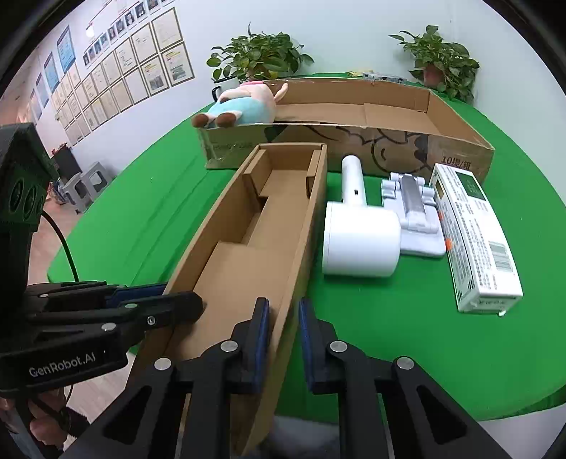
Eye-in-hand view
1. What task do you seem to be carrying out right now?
I seem to be handling an open cardboard box with my gripper, either picking it up or placing it.
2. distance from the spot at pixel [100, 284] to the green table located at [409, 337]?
Approx. 24.4 cm.
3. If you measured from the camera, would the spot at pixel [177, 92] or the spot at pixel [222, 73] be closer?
The spot at pixel [222, 73].
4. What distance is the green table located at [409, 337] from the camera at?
Approx. 13.7 cm.
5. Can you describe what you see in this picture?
A black gripper reaches toward an open brown cardboard box on a green table, with a larger cardboard box, a plush toy, a white cylindrical object with a handle, a grey and white plastic item, a white carton and two leafy plants around it, and framed papers on the wall behind.
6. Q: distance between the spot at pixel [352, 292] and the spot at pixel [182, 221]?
Approx. 22.1 cm.
